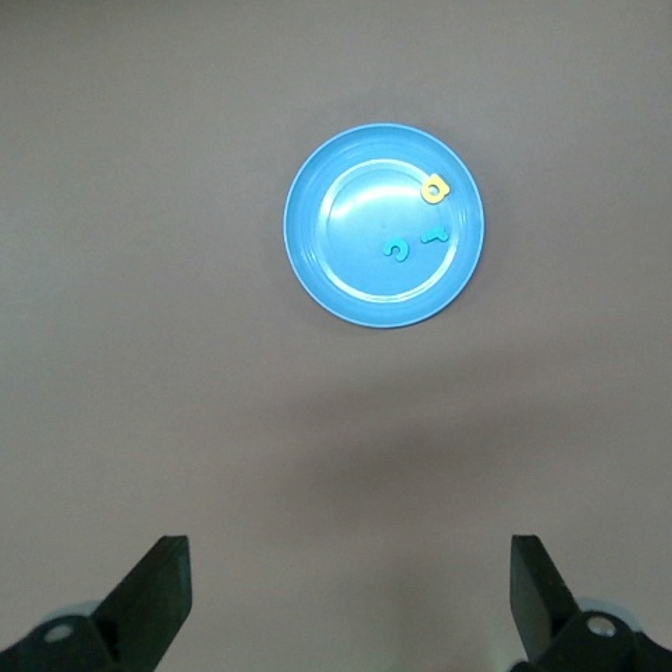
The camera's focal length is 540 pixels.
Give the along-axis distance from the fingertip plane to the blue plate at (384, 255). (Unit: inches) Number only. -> 15.8
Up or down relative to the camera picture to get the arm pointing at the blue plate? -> up
